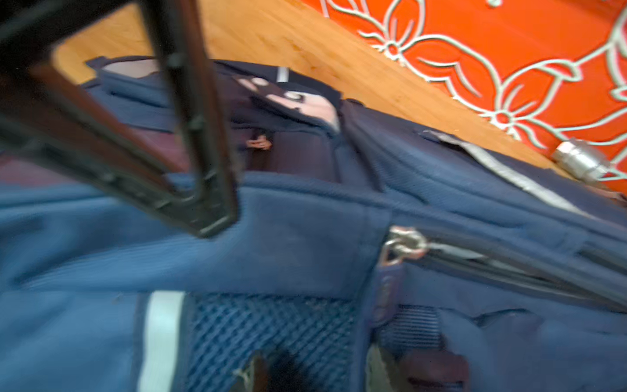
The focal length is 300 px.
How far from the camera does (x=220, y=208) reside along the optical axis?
0.294 feet

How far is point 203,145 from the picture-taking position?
7.9 centimetres

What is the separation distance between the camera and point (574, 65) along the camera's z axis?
1.371 ft

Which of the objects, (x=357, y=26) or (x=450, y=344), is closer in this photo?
(x=450, y=344)

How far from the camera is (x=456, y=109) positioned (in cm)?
49.2

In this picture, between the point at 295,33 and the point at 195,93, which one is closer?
the point at 195,93

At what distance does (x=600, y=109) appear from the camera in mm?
424

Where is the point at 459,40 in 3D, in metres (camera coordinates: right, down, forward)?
(0.247, -0.247, 0.491)

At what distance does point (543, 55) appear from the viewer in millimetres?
433

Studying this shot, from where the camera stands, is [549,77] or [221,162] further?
[549,77]

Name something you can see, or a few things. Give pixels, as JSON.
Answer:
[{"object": "mesh side pocket", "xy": [272, 327]}]

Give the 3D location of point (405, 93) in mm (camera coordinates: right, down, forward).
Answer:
(152, -160, 487)

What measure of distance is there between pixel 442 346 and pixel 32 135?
147 mm

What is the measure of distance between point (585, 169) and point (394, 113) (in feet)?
0.94

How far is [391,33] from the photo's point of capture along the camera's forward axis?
1.820 ft

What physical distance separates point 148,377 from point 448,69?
58.6cm

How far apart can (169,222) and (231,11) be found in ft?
1.78

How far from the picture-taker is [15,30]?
0.05 m
